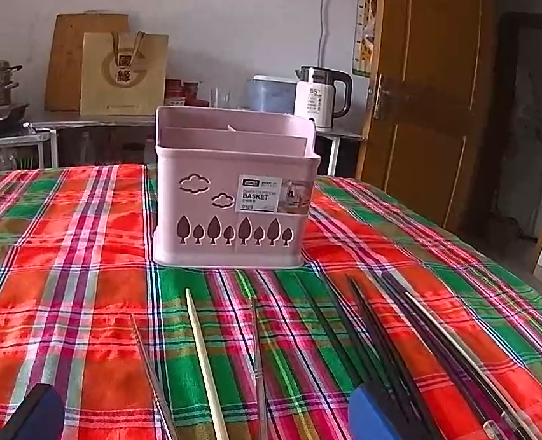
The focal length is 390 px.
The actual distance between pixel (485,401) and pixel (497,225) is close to 3.65 meters.
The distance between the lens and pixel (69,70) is 1.38 meters.
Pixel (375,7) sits 1.41 meters from the camera.
